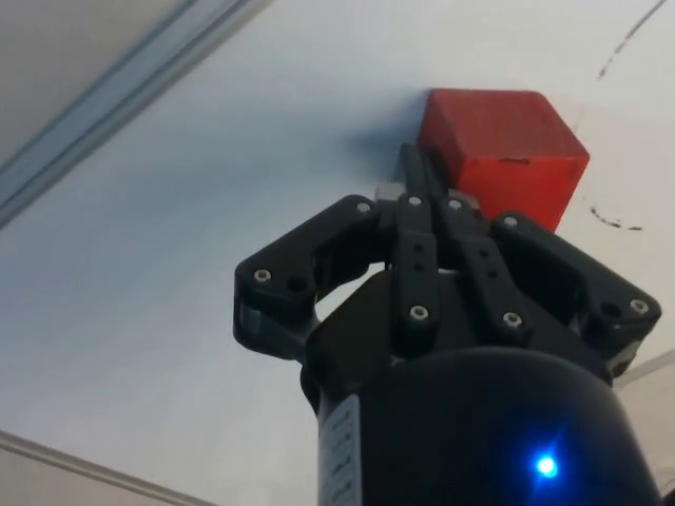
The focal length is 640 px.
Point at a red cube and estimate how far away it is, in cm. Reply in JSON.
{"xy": [503, 152], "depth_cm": 23.4}
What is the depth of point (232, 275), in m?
0.327
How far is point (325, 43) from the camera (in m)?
0.243
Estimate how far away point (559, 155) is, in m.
0.231
